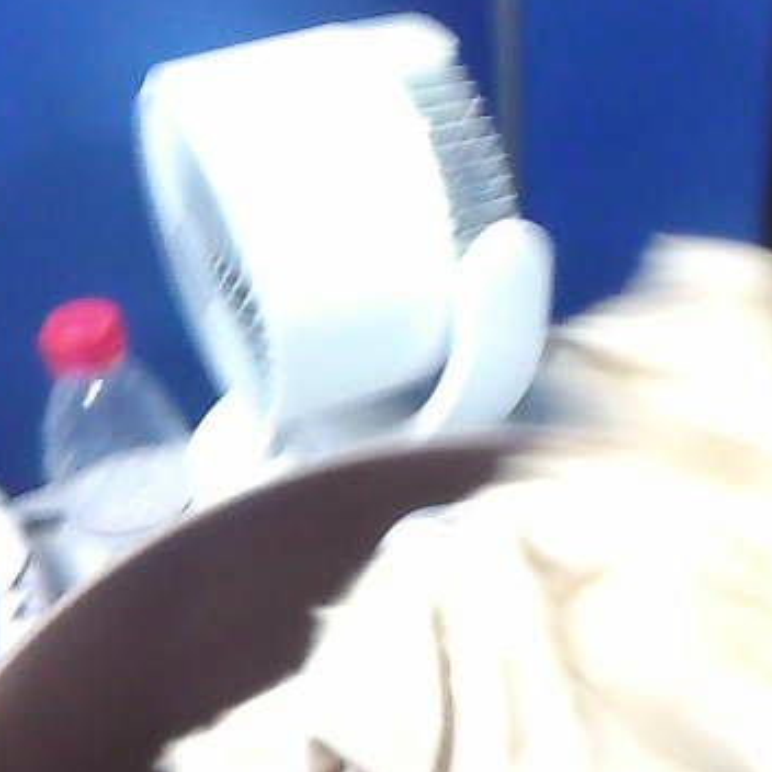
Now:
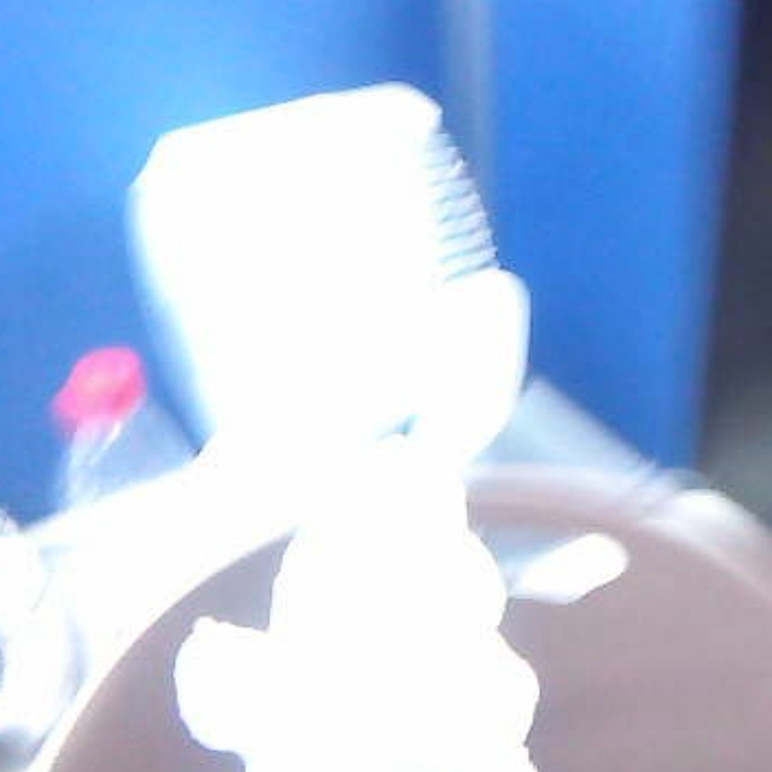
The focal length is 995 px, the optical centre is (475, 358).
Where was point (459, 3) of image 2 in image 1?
out of view
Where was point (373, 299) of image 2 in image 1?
[382, 248]
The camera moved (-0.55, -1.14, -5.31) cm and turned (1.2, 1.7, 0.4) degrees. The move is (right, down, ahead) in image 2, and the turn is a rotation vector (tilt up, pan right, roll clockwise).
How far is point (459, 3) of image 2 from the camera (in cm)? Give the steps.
In image 1: out of view, so can't triangulate
Depth ≈ 70.7 cm
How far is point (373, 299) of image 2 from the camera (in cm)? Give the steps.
In image 1: (382, 248)
Lens distortion: small
Corrected for the turn = (382, 248) rotated by (-1.2, -1.7, -0.4) degrees = (352, 269)
Disparity in y = 269 - 299 = -30 px
Pixels from centre = 269 - 358 = -89 px
Depth = (focal length * move down - pixels from centre * move ahead) / disparity = (995 * (-1.14) - (-89) * (-5.31)) / (-30) = (-1134.3 - 472.59) / (-30) = -1606.89 / (-30) = 53.6 cm
